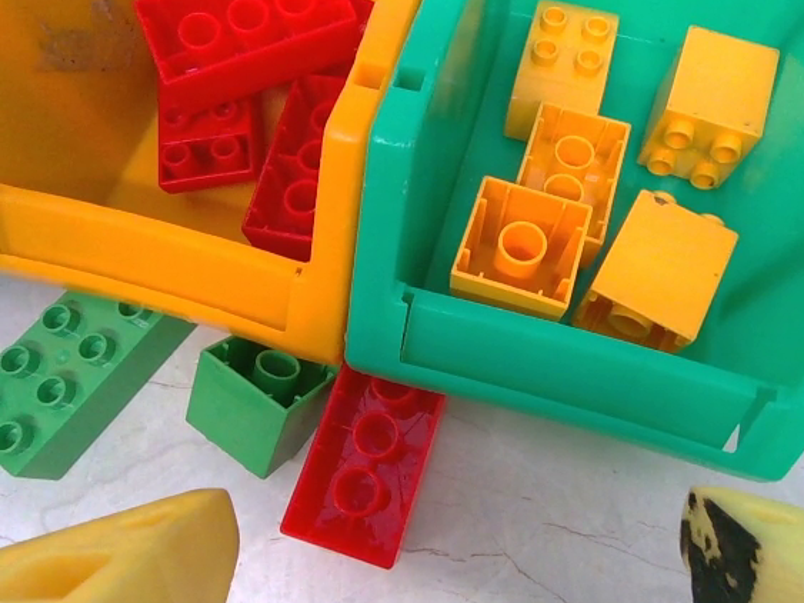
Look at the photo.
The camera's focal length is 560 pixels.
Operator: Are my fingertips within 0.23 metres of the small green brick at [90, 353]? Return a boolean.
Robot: True
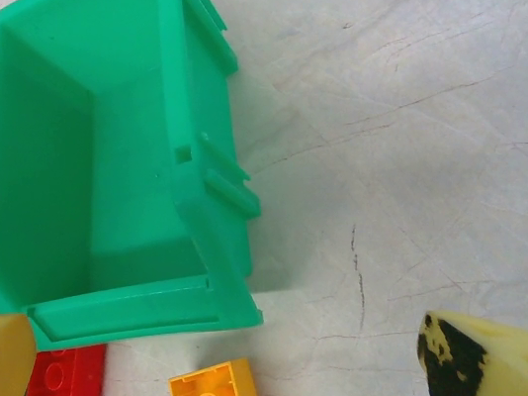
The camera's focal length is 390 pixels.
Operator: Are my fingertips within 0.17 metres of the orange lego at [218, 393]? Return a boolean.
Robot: True
